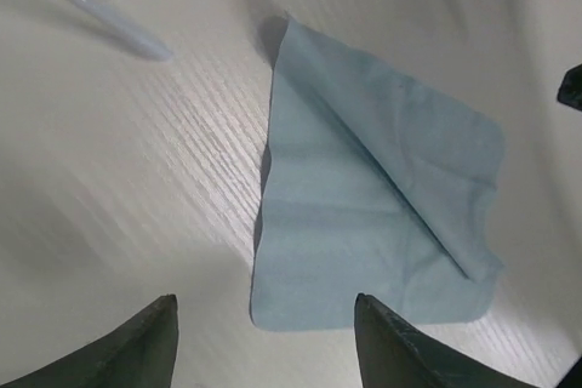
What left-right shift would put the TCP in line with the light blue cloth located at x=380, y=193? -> Maybe 5.0 cm to the right.
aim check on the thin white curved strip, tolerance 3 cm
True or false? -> false
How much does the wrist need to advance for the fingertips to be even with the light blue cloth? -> The light blue cloth is 6.4 cm ahead.
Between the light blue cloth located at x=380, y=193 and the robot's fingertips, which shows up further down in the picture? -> In the picture, the robot's fingertips appear further down.
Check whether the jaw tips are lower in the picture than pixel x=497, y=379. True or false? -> False.
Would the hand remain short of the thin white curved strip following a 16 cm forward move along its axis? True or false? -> false
